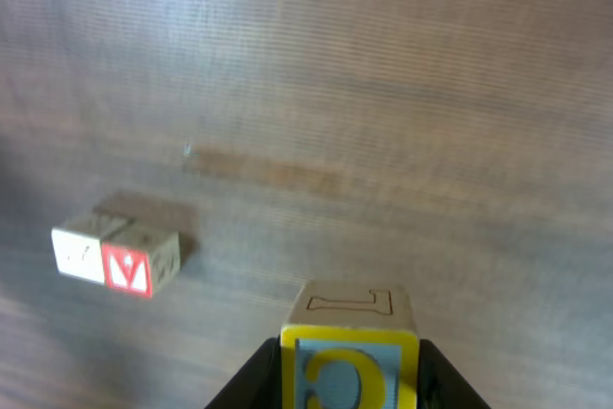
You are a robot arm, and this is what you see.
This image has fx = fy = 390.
Find: distance between gripper tips and the pale block seen at x=349, y=342. Use mm. The Euclidean distance from the gripper fingertips to the pale block seen at x=349, y=342 is 16 millimetres.
